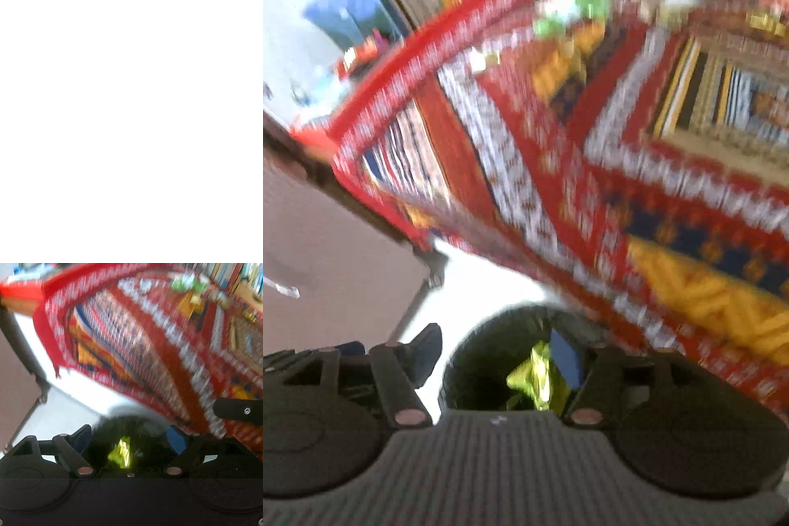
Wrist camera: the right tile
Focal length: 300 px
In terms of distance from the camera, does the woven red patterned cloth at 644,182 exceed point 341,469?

yes

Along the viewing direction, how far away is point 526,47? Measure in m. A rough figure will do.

0.31 metres

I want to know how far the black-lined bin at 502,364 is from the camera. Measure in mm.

529 millimetres

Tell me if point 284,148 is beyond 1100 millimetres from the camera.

no

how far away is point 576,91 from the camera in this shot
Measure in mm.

245 millimetres

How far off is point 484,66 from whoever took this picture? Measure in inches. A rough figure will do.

13 inches

